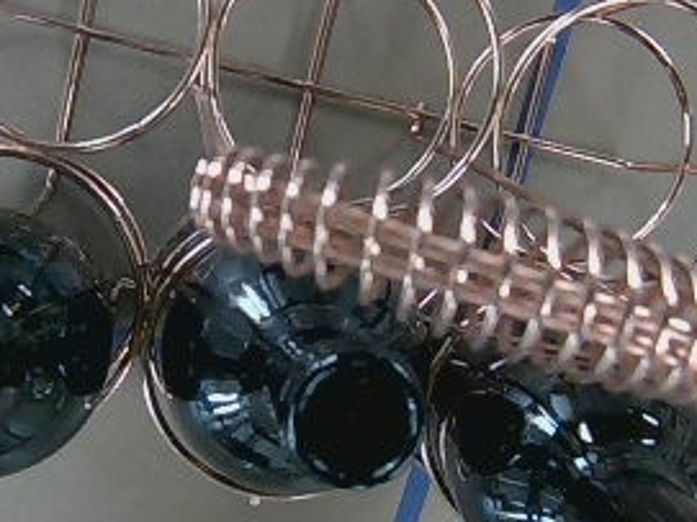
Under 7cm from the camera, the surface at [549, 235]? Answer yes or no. no
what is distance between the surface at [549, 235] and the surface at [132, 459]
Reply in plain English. Approximately 34cm.
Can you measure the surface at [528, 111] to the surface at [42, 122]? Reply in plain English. Just about 19cm.
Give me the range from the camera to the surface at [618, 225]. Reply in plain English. 48cm, roughly.
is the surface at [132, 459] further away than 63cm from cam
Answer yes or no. no
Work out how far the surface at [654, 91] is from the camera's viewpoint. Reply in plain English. Roughly 48cm from the viewpoint.
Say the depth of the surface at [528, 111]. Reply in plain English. It's 47cm away.
